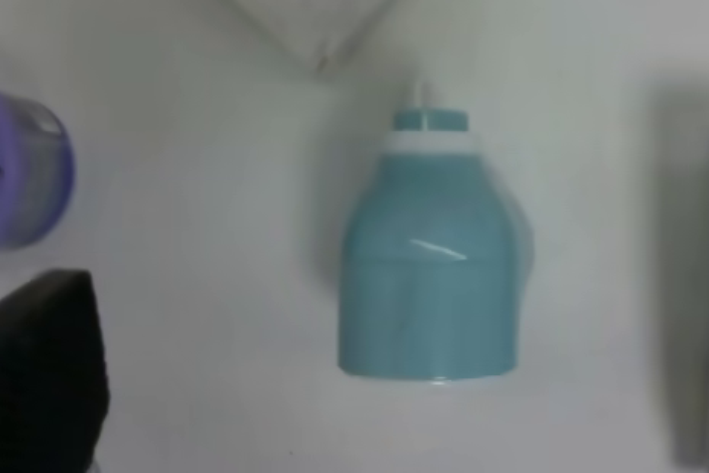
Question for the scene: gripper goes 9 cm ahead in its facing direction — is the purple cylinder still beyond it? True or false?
True.
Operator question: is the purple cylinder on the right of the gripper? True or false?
False.
